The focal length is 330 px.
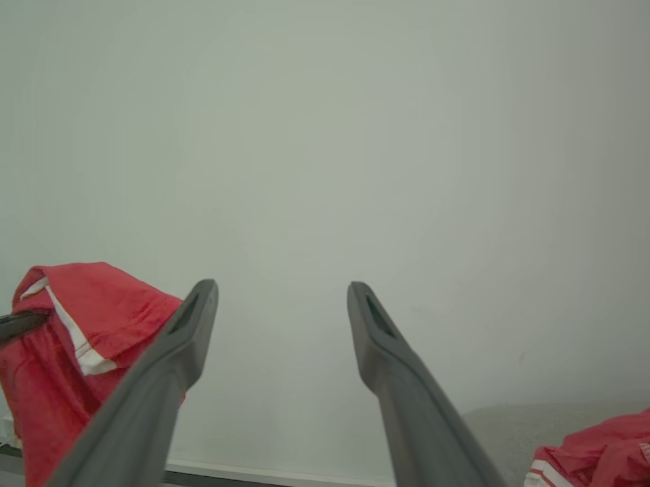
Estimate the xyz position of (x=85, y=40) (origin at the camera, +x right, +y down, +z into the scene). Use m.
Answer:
(-0.474, -0.406, 0.616)

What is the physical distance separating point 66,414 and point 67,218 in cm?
68.2

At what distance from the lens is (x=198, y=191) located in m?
0.633

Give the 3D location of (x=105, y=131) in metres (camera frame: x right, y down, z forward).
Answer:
(-0.453, -0.233, 0.643)

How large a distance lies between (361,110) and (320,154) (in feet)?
0.316

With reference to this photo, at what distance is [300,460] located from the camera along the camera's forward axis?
26.54 inches

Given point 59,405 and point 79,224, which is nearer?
point 59,405

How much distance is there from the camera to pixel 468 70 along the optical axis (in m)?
0.545

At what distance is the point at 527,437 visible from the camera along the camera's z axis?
384mm

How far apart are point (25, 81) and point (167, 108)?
0.357 meters

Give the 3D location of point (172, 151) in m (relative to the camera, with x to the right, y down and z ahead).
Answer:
(-0.301, -0.183, 0.630)

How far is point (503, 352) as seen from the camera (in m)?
0.585

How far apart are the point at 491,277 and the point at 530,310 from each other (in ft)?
0.277

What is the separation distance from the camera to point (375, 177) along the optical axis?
1.917ft

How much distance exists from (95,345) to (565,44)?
2.262 feet

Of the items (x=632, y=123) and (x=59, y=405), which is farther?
(x=632, y=123)

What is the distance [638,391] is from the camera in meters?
0.560

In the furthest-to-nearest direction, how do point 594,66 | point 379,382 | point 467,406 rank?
point 467,406 → point 594,66 → point 379,382

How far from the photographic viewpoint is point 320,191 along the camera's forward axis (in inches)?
23.62

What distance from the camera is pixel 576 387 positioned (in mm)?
575

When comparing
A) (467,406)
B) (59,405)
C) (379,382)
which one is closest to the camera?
(379,382)

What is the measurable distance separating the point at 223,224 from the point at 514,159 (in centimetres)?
50.9

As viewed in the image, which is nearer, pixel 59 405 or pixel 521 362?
pixel 59 405
